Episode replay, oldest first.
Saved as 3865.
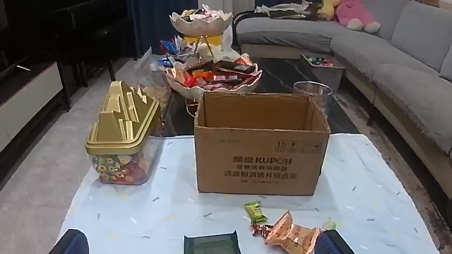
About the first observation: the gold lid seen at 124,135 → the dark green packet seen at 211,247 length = 26.3 cm.
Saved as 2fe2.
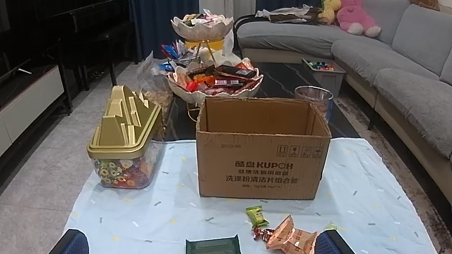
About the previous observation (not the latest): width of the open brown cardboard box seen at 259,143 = 22.8 cm.
